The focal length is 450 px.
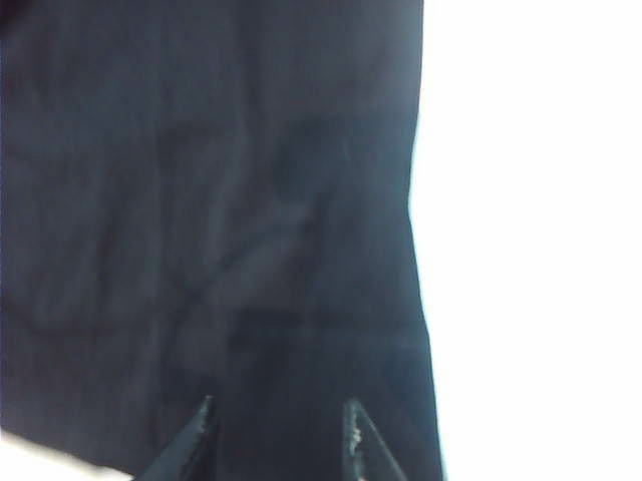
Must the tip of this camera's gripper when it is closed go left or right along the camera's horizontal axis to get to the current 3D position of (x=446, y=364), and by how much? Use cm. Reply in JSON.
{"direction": "right", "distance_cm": 4.3}

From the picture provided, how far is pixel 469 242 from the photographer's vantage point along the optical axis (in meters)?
0.127

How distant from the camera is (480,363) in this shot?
0.415ft

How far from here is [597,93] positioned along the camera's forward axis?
0.111 meters

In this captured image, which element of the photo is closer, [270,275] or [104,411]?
[270,275]

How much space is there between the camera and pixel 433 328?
13.3cm

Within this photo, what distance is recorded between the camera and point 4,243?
0.252m

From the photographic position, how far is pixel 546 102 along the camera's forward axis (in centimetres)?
11.7

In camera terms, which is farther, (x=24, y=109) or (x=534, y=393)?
(x=24, y=109)

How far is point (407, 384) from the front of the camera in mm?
136

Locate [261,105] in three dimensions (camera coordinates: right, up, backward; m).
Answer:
(-0.023, 0.047, -0.161)

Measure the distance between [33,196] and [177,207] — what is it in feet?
0.349

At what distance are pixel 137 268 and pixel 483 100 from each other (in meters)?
0.153

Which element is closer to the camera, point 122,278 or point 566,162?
point 566,162

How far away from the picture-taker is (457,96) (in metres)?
0.128

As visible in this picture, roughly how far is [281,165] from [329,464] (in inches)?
3.94

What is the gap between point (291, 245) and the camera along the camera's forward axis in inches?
6.02

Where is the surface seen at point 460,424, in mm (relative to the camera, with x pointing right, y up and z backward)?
(38, -53, -130)

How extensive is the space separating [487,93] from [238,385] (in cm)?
12.8

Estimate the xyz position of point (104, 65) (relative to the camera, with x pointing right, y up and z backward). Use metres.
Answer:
(-0.100, 0.078, -0.206)

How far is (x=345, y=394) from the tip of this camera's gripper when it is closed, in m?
0.053

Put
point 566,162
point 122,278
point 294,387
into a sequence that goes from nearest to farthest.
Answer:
point 566,162
point 294,387
point 122,278

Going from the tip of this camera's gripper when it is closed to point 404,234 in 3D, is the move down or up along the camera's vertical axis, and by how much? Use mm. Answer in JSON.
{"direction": "up", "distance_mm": 38}

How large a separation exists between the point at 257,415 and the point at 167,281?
0.216ft

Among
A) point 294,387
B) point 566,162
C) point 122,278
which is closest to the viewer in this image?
point 566,162

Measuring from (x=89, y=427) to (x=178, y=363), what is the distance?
0.243 feet

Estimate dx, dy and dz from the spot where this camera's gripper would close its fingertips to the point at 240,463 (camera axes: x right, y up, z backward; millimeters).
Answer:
(-23, -45, -72)
